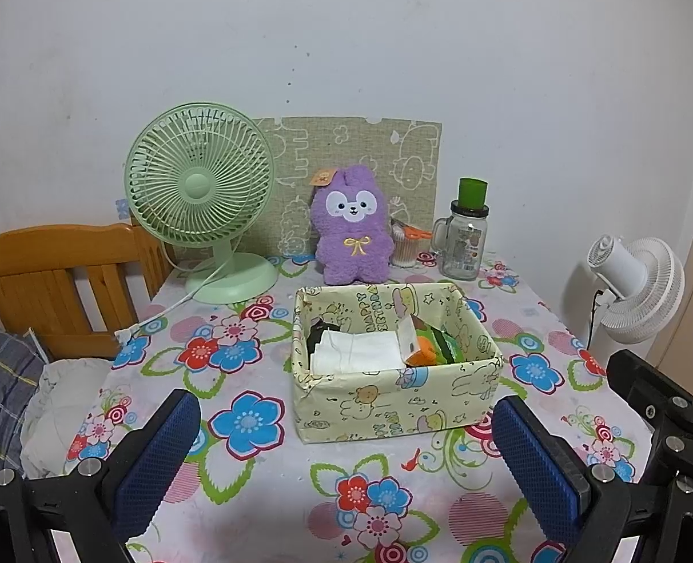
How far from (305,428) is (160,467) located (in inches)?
9.94

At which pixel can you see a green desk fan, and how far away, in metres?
[203,190], 0.428 metres

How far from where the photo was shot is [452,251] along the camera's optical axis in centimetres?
63.3

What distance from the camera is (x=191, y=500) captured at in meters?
0.255

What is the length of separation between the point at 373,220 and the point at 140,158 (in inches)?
15.48

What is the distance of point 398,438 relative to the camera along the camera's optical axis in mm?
335

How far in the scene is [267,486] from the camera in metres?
0.281

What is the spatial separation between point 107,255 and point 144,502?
75.5 centimetres

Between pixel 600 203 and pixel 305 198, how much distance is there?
30.19 inches

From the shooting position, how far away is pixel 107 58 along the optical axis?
0.475 meters

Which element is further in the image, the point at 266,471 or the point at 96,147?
the point at 96,147

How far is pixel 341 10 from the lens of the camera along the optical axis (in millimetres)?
509

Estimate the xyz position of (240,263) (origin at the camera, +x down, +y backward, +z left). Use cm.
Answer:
(-3.4, -63.9, 19.8)

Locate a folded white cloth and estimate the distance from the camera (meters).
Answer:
[357,353], 0.321 meters

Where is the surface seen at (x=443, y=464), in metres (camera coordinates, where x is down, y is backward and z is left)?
(0.180, -0.303, -0.096)

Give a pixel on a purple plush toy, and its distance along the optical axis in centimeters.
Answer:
[353, 233], 59.9 centimeters

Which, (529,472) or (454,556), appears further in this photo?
(454,556)

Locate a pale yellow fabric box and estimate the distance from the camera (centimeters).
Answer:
(397,402), 30.0 centimeters

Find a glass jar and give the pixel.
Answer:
[463,247]

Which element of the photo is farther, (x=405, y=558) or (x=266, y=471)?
(x=266, y=471)

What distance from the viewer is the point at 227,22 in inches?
19.45

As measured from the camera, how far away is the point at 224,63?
535 millimetres

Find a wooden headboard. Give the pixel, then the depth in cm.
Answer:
[48, 282], 64.3 cm
